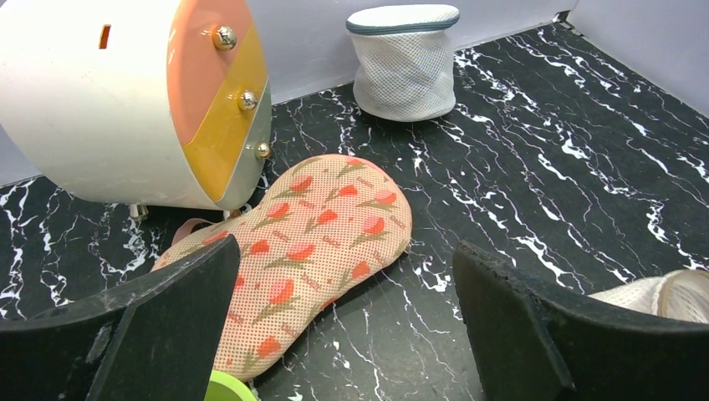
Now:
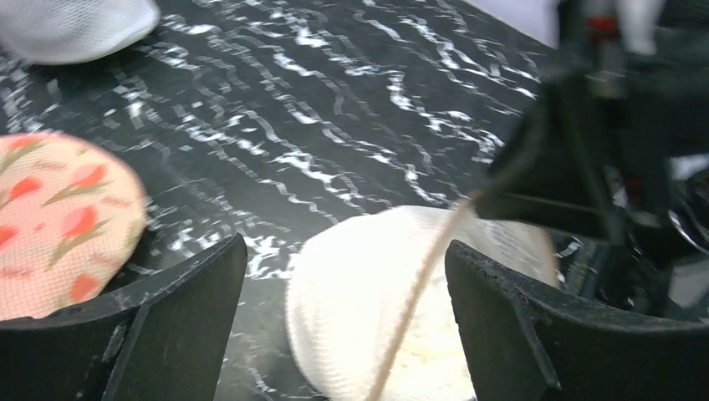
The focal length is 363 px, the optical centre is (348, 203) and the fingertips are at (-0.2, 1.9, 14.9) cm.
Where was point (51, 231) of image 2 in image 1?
[356, 225]
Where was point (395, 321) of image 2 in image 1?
out of view
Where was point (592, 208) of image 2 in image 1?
out of view
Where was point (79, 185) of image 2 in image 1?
[379, 201]
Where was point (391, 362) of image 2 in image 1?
out of view
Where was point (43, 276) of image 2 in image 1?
[345, 251]
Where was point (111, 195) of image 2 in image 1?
[395, 216]
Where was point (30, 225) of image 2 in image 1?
[345, 216]
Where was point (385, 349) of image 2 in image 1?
out of view
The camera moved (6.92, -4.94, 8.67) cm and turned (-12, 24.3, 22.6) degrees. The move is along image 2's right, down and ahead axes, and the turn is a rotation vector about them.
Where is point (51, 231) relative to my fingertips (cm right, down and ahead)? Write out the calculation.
Same point in image 1: (356, 225)
Lens distortion: small
With the camera's turn undone = (356, 225) rotated by (12, -24.3, -22.6) degrees = (190, 175)
Parallax in x = 190 - 51 = 139 px
Pixels from centre = 190 - 348 = -158 px
Depth = (focal length * move right - pixels from centre * move ahead) / parallax = (363 * 6.92 - (-158) * 8.67) / 139 = (2511.96 - (-1369.86)) / 139 = 3881.82 / 139 = 27.9 cm
Right of the camera ~ -23.2 cm
Down from the camera ~ 2.2 cm
Offset = (right, down, depth) - fingertips = (-23.2, 2.2, 27.9) - (-0.2, 1.9, 14.9) = (-23.0, 0.3, 13.0) cm
If I closed now, would that point be between the fingertips? no
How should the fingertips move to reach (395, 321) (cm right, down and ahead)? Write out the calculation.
Same point in image 1: out of view, so can't triangulate
Depth by eye ~ 22.4 cm
Right of the camera = (x - centre x) * depth / focal length = (395 - 348) * 22.4 / 363 = 2.9 cm
Down from the camera = (y - centre y) * depth / focal length = (321 - 203) * 22.4 / 363 = 7.3 cm
Offset = (right, down, depth) - fingertips = (2.9, 7.3, 22.4) - (-0.2, 1.9, 14.9) = (3.1, 5.4, 7.5) cm
If I closed now, would that point be between the fingertips? no
